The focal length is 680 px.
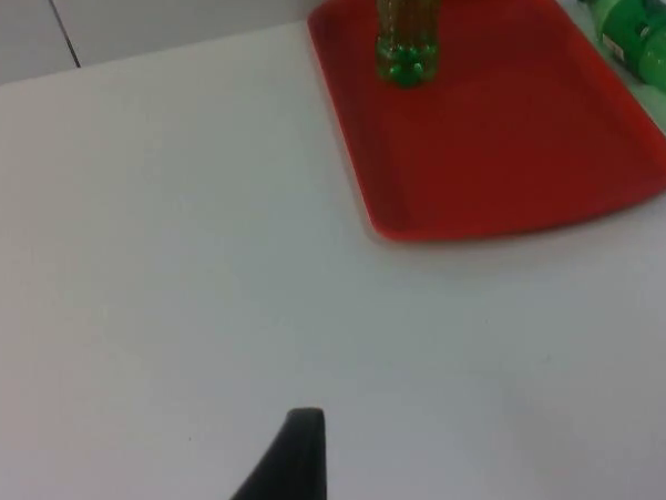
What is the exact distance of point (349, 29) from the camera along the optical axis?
0.731 m

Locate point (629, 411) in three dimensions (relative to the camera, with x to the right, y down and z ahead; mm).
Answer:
(185, 101, 422)

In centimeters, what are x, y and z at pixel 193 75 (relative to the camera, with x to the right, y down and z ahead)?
(-14.1, -17.6, 70.0)

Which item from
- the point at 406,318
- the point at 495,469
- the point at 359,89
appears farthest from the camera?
the point at 359,89

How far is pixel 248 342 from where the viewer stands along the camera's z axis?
1.568 feet

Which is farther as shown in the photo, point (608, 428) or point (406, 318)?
point (406, 318)

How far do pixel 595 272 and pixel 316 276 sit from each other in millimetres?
205

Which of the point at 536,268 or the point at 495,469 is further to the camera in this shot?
the point at 536,268

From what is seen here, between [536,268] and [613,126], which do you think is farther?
[613,126]

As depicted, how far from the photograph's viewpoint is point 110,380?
466mm

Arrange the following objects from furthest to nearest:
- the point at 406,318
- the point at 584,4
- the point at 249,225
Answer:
the point at 584,4, the point at 249,225, the point at 406,318

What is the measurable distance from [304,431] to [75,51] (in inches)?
27.43

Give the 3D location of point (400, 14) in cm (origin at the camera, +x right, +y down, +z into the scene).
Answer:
(6.0, -20.8, 61.1)

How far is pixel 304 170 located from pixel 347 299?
0.148 m

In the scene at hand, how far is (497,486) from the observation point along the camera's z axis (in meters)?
0.398

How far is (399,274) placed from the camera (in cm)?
50.9

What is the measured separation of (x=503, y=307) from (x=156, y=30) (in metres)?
0.467

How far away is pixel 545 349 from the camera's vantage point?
0.456 m

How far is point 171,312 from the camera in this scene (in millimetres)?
501

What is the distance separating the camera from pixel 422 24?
620 mm

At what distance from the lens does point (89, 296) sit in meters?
0.516

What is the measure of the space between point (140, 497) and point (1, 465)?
96 millimetres

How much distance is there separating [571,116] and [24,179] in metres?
0.487
